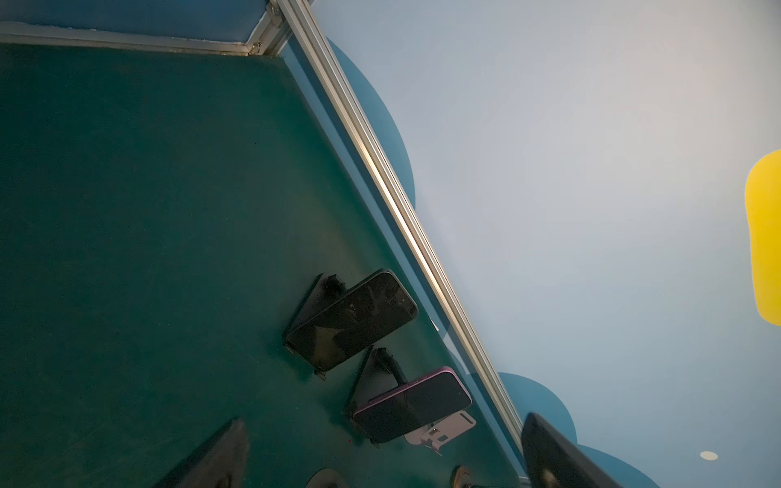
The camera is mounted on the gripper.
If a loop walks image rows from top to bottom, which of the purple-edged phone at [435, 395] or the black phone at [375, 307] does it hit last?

the purple-edged phone

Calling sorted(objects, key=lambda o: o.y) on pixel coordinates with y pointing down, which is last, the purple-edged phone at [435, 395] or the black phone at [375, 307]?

the purple-edged phone

